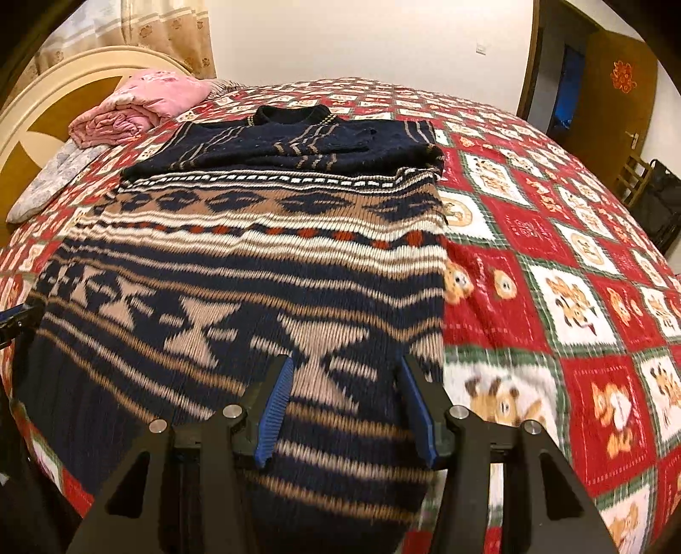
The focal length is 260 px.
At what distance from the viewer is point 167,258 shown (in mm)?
171

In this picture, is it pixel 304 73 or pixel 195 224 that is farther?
pixel 304 73

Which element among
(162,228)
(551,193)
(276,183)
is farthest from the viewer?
(551,193)

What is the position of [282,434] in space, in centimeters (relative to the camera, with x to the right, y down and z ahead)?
(-2.7, 6.2, 10.2)

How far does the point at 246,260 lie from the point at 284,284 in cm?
3.9

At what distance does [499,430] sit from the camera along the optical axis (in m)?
0.07

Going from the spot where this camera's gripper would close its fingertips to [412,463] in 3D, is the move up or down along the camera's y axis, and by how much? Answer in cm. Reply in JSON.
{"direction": "down", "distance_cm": 3.5}

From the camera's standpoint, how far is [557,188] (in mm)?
308

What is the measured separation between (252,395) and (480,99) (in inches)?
94.44

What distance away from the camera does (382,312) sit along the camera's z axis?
13.8 centimetres

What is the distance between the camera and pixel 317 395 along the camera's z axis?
112 mm

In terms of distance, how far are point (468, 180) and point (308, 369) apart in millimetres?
282

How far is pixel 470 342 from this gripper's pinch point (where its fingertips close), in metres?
0.07

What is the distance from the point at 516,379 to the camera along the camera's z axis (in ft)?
0.37

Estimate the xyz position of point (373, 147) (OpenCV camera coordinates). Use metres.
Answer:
(0.037, -0.176, 0.281)

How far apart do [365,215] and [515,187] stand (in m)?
0.25

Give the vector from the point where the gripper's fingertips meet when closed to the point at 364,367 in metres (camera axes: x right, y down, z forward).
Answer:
(0.009, -0.002, -0.010)

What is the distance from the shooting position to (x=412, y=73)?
4.548 ft

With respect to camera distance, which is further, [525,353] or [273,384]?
[525,353]

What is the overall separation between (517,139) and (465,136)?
0.845 ft

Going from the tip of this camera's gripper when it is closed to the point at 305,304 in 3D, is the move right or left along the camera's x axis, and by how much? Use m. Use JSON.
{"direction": "left", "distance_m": 0.022}

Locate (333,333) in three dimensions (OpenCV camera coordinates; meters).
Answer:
(-0.005, 0.020, 0.131)

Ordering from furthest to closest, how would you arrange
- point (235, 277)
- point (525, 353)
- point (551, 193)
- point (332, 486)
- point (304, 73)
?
point (304, 73), point (551, 193), point (235, 277), point (525, 353), point (332, 486)

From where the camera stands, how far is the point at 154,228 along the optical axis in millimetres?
195

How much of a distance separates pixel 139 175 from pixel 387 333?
1.335 ft

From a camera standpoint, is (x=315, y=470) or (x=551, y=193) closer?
(x=315, y=470)

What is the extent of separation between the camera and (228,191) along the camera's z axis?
9.18 inches
